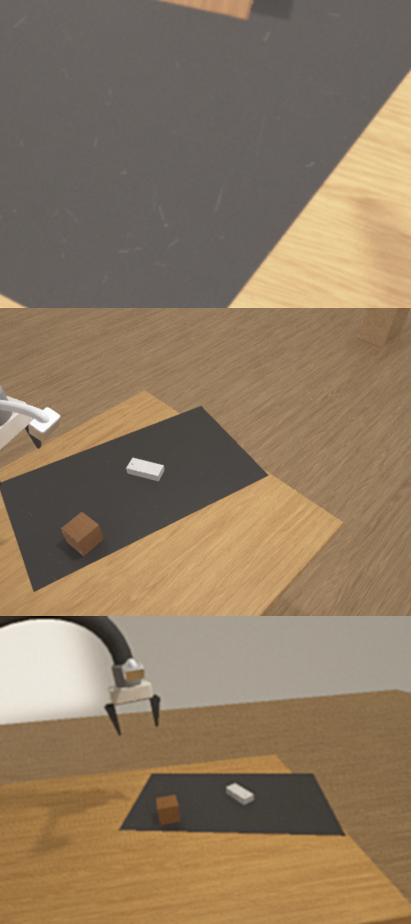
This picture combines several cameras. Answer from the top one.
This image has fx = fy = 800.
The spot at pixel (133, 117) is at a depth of 0.457 metres.
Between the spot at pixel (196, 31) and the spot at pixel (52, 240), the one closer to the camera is the spot at pixel (196, 31).
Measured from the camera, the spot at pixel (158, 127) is 0.458 metres away.
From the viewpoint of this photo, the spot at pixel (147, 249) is 0.498 metres away.
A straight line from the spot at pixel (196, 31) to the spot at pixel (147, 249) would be 0.146 metres long.
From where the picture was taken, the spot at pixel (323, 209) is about 0.471 metres away.
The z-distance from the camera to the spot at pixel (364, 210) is 0.468 metres.
